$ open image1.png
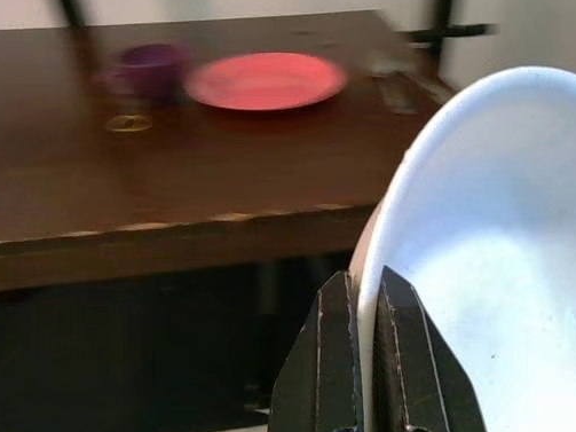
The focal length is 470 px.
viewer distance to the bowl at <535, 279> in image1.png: 146 millimetres.
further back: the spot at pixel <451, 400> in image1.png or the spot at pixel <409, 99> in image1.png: The spot at pixel <409, 99> in image1.png.
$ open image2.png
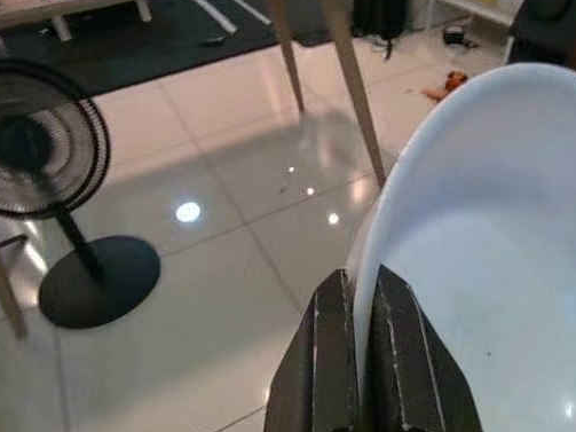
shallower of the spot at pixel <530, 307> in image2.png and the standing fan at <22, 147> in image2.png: The spot at pixel <530, 307> in image2.png.
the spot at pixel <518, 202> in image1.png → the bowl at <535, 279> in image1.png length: 26 millimetres.
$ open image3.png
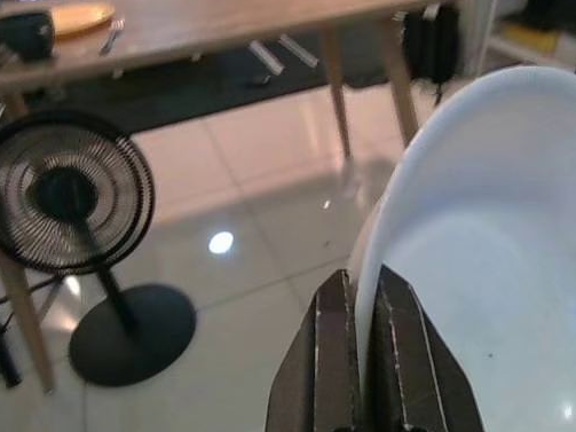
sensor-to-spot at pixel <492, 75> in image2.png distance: 107 millimetres.
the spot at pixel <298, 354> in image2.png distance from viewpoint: 78 millimetres.
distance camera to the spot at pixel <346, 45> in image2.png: 1103 millimetres.
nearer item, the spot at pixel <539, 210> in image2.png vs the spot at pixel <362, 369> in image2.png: The spot at pixel <362, 369> in image2.png.
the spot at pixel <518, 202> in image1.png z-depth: 143 millimetres.
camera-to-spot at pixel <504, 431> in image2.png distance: 125 millimetres.
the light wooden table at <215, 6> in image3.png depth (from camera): 958 millimetres.
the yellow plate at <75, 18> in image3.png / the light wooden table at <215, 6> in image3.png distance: 261 millimetres.
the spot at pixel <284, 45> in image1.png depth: 811 millimetres.
